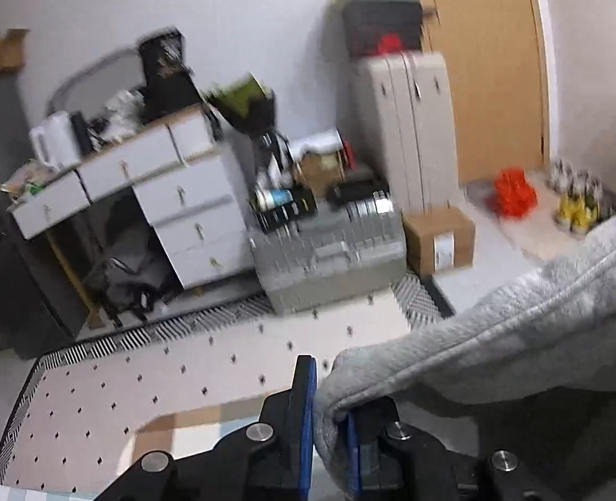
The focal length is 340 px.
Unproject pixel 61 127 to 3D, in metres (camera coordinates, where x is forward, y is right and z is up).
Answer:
(0.928, -0.890, 0.469)

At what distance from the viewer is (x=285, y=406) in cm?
8.6

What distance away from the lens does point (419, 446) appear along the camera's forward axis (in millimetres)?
66

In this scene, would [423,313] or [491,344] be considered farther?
[423,313]

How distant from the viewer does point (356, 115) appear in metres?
1.342

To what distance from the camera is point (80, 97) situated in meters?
1.211

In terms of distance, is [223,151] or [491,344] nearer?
[491,344]

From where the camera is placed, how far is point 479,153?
162.1 cm

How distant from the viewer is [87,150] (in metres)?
1.009

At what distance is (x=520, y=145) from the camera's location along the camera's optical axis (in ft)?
5.254

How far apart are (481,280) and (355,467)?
112.6cm

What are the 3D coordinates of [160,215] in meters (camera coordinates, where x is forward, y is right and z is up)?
(1.154, -0.540, 0.138)

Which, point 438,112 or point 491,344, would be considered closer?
point 491,344

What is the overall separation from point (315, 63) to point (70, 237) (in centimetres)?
135.7

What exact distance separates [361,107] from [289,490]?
4.317ft

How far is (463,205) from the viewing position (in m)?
1.522

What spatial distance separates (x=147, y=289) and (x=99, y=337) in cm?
31.6
